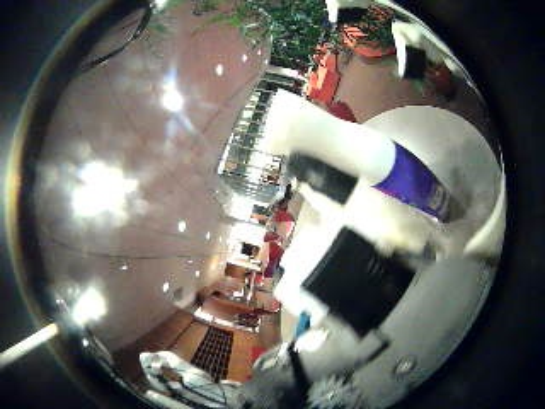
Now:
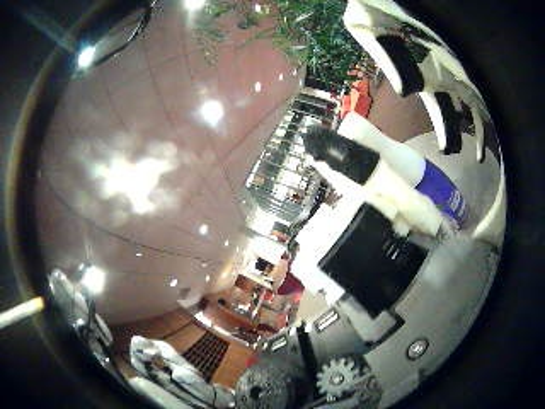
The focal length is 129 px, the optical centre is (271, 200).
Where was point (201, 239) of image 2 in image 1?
[182, 237]
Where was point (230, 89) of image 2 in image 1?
[190, 78]
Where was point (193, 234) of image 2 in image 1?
[173, 234]
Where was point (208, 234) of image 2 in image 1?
[188, 230]
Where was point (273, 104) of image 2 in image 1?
[238, 88]
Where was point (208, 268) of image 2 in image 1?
[196, 264]
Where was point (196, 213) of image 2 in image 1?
[172, 212]
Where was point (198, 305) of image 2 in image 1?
[194, 303]
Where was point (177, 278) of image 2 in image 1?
[168, 281]
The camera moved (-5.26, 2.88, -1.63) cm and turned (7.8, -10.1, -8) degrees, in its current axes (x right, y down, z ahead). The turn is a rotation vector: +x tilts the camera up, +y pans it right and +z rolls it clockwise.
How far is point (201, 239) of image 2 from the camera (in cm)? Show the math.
Same point in image 1: (182, 237)
Lens distortion: too large to triangulate
Estimated depth ≈ 337.4 cm
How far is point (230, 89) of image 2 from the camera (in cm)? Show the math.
Same point in image 1: (190, 78)
Lens distortion: too large to triangulate
Estimated depth ≈ 213.9 cm
